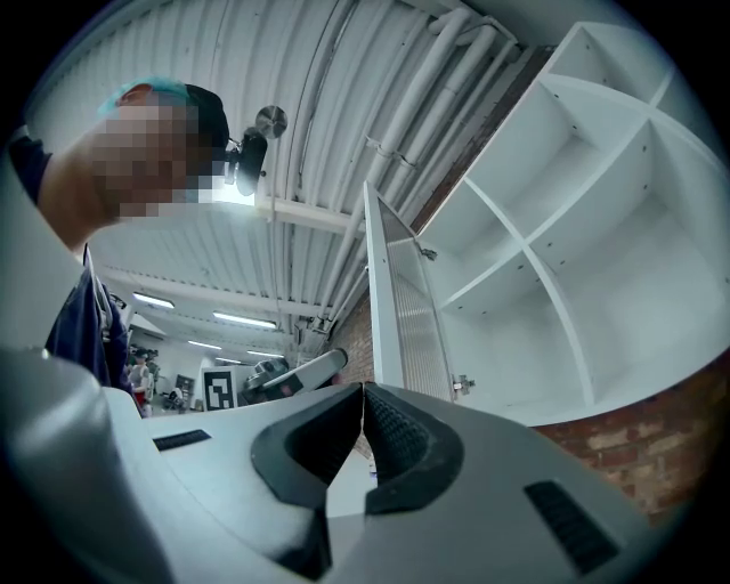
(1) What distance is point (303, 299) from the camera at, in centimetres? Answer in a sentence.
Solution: Along the camera's viewing axis, point (303, 299) is 297.3 cm out.
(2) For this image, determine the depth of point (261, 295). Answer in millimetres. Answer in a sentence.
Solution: Point (261, 295) is at a depth of 2788 mm.
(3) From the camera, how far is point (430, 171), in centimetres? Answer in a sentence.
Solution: The depth of point (430, 171) is 94.7 cm.
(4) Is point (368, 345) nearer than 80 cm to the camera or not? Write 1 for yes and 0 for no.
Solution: 0
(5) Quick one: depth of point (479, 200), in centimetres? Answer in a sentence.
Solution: Relative to the camera, point (479, 200) sits at a depth of 48.4 cm.
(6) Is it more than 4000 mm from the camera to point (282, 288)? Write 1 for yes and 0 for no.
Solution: 0
